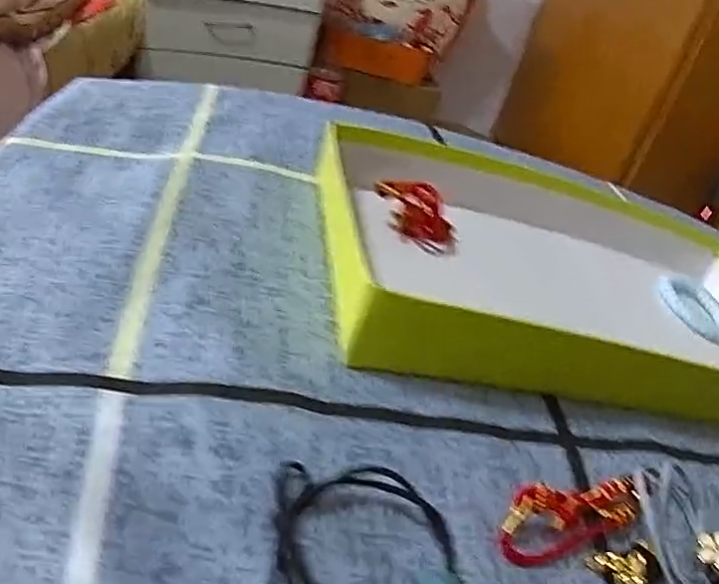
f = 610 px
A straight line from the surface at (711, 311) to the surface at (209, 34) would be 47.1 inches long.
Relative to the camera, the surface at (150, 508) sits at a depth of 5.7 inches.
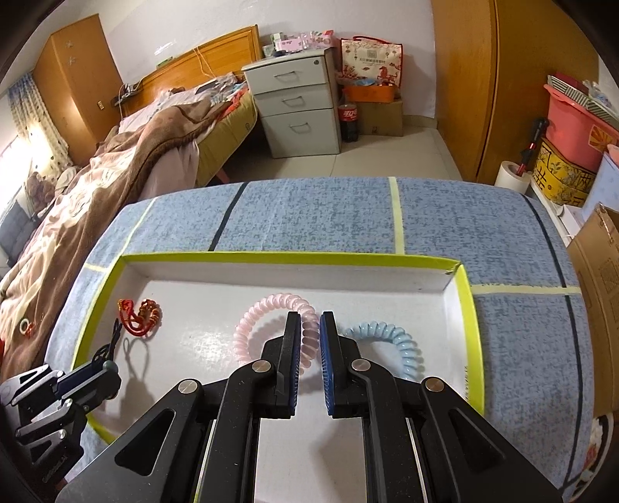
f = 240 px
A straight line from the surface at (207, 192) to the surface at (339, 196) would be 6.2 inches long.
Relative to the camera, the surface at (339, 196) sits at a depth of 8.0 inches.
